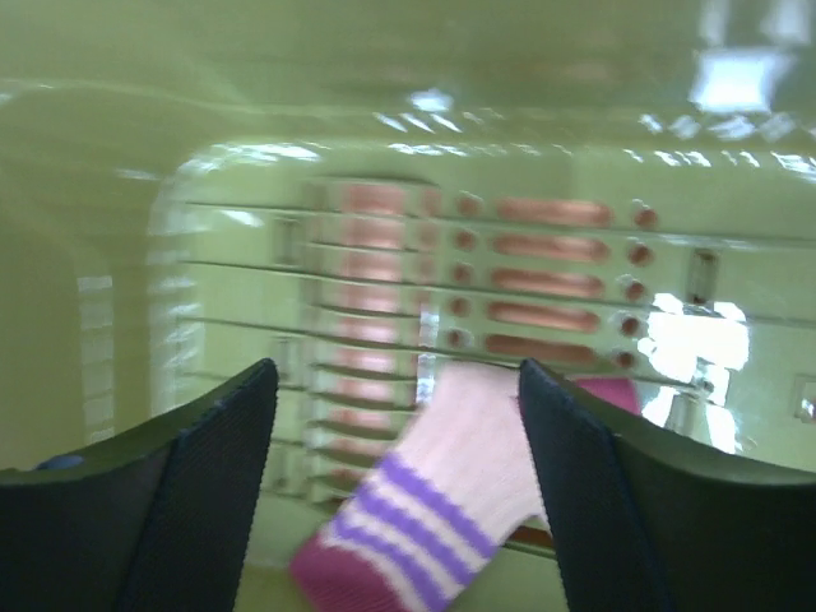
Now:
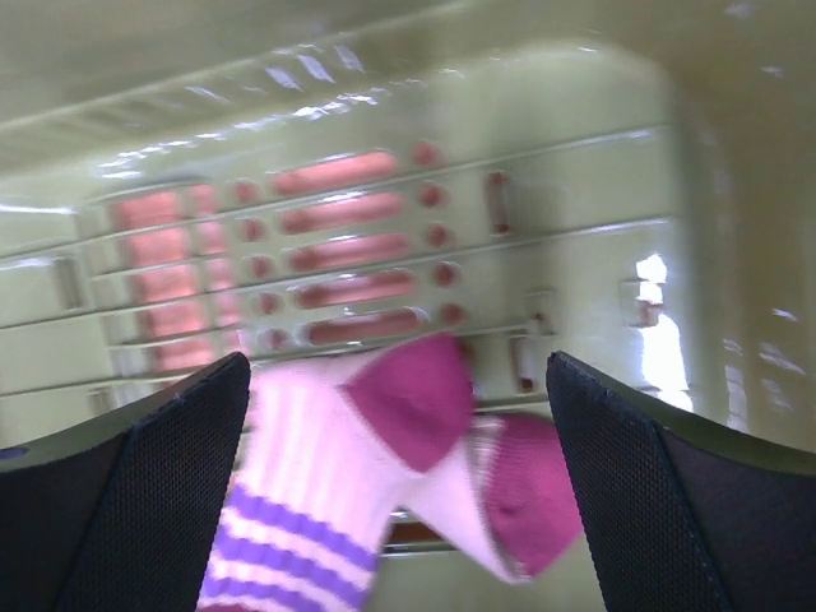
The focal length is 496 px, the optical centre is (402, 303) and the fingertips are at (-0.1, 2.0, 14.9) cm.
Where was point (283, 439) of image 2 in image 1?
[447, 427]
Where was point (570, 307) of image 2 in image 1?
[740, 385]
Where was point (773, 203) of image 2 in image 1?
out of view
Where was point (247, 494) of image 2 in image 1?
[399, 463]
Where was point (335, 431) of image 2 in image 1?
[497, 434]
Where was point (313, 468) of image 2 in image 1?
[466, 459]
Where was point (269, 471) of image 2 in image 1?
[426, 449]
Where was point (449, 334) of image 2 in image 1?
[628, 380]
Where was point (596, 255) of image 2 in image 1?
[779, 346]
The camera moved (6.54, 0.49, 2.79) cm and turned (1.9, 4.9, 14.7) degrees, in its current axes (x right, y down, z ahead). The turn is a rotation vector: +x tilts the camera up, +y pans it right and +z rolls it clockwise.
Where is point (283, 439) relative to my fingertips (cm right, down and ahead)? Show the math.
In image 1: (447, 427)
Lens distortion: small
With the camera's turn undone = (447, 427) rotated by (-1.9, -4.9, -14.7) degrees = (437, 433)
Shift in x = 437 − 283 = 154 px
Pixels from centre = 437 − 402 = 35 px
Depth = (focal length × move right − pixels from centre × move ahead) ÷ shift = (496 × 6.54 − 35 × 2.79) ÷ 154 = (3243.84 − 97.65) ÷ 154 = 3146.19 ÷ 154 = 20.4 cm
Right of the camera = (x − centre x) × depth ÷ focal length = (283 − 402) × 20.4 ÷ 496 = -4.9 cm
Down from the camera = (y − centre y) × depth ÷ focal length = (439 − 303) × 20.4 ÷ 496 = 5.6 cm
From the fingertips = (right, down, depth) − fingertips = (-4.9, 5.6, 20.4) − (-0.1, 2.0, 14.9) = (-4.8, 3.6, 5.5) cm
Would closing now pinch that exact spot? no
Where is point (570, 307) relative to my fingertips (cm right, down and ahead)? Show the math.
In image 1: (740, 385)
Lens distortion: small
With the camera's turn undone = (740, 385) rotated by (-1.9, -4.9, -14.7) degrees = (693, 318)
Shift in x = 693 − 570 = 123 px
Pixels from centre = 693 − 402 = 291 px
Depth = (focal length × move right − pixels from centre × move ahead) ÷ shift = (496 × 6.54 − 291 × 2.79) ÷ 123 = (3243.84 − 811.89) ÷ 123 = 2431.95 ÷ 123 = 19.8 cm
Right of the camera = (x − centre x) × depth ÷ focal length = (570 − 402) × 19.8 ÷ 496 = 6.7 cm
Down from the camera = (y − centre y) × depth ÷ focal length = (307 − 303) × 19.8 ÷ 496 = 0.2 cm
From the fingertips = (right, down, depth) − fingertips = (6.7, 0.2, 19.8) − (-0.1, 2.0, 14.9) = (6.8, -1.8, 4.9) cm
Would closing now pinch that exact spot? no
